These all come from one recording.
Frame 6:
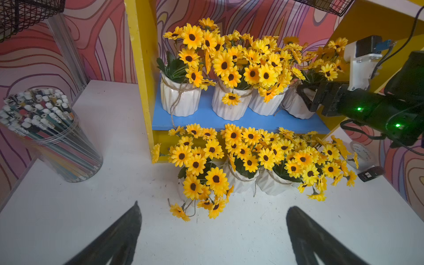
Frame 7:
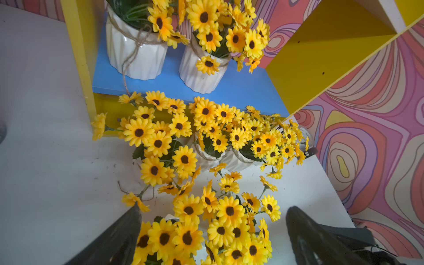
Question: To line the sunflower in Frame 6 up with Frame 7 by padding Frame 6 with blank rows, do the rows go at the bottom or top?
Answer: Top.

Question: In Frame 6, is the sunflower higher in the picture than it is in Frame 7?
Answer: Yes.

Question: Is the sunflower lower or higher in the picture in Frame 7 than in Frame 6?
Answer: Lower.

